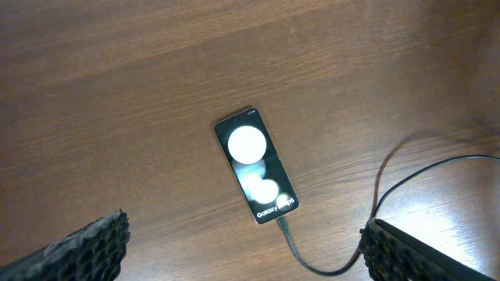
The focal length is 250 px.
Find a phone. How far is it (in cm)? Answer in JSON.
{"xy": [242, 133], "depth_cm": 37.7}
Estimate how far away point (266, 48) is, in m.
0.385
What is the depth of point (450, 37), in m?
0.387
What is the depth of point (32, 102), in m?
0.382
